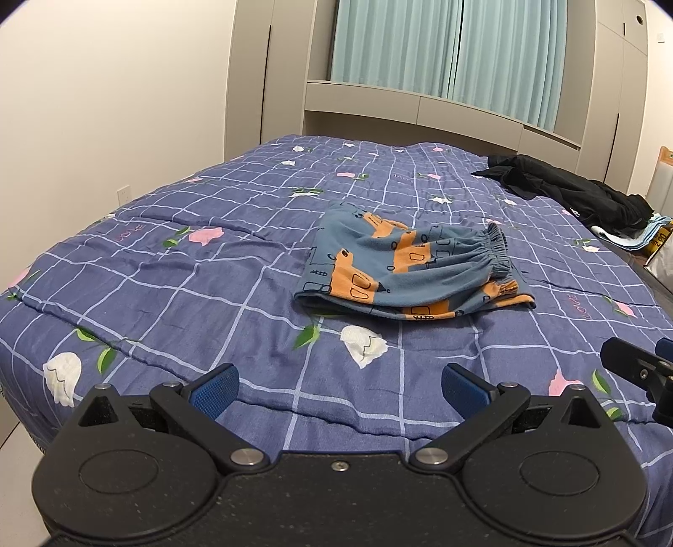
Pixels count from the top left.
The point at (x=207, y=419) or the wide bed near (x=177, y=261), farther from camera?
The wide bed near (x=177, y=261)
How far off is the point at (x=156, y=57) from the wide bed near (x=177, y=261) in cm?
146.7 centimeters
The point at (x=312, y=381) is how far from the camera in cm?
19.5 centimeters
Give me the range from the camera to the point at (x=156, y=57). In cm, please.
99.1 centimeters
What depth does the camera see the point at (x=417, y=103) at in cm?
160.0 centimeters
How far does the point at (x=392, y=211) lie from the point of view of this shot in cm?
50.8 centimeters
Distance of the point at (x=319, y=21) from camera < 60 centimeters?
Nope
